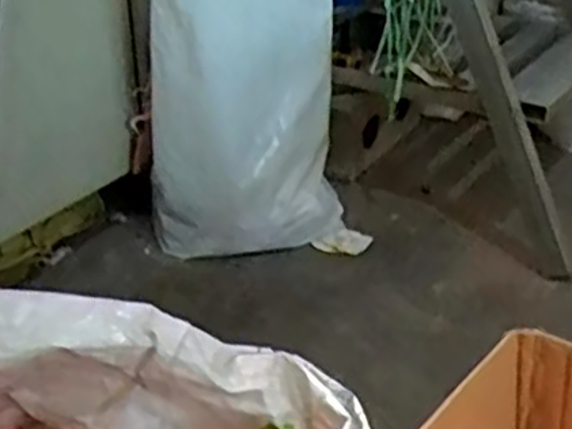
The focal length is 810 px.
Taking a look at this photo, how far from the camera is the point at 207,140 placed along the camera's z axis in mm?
1409

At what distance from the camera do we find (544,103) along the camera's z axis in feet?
4.634

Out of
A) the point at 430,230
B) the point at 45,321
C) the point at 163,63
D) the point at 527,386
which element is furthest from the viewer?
the point at 430,230

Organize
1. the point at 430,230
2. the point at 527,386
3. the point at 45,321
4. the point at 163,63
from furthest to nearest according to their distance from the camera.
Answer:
the point at 430,230 > the point at 163,63 > the point at 527,386 > the point at 45,321

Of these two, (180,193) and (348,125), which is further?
(348,125)

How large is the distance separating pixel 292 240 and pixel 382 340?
28.3 centimetres

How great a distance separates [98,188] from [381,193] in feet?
1.938

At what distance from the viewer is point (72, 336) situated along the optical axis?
2.572ft

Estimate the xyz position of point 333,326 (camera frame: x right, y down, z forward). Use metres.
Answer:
(0.078, 0.184, 1.334)

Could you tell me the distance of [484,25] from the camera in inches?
51.50

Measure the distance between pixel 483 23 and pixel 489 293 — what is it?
1.501ft

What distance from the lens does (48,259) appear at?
1.463 m

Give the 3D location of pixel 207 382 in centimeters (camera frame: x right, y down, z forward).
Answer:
(-7.7, 16.4, 80.1)

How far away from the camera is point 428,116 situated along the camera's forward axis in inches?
75.62

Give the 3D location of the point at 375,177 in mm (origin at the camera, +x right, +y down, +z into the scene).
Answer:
(195, -81, 1760)

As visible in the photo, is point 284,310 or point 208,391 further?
point 284,310

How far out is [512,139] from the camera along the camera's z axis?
4.608 ft

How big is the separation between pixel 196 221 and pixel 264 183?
141 millimetres

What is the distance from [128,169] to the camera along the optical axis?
1516 millimetres

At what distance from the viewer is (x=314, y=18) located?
4.638 ft

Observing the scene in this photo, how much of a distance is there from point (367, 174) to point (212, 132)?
467 millimetres

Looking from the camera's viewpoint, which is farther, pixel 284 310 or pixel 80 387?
pixel 284 310

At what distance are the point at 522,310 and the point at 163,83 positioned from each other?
0.716 m
